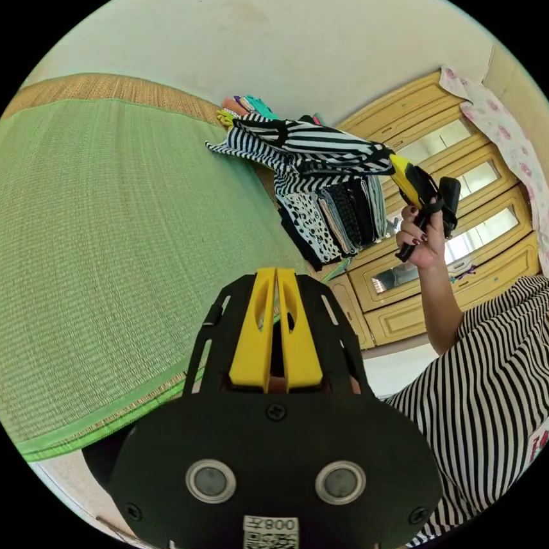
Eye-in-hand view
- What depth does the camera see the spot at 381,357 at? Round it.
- ~119 cm
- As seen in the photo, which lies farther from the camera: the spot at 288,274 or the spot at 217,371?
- the spot at 288,274
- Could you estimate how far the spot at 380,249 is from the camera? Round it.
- ~111 cm
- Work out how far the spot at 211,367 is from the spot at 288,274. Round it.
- ~7 cm
